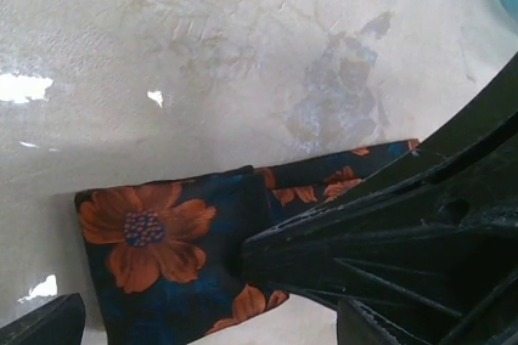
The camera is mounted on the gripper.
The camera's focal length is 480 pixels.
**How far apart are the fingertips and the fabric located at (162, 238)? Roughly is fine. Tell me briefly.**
The gap is 4 cm.

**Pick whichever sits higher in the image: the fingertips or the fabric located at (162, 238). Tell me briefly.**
The fabric located at (162, 238) is higher in the image.

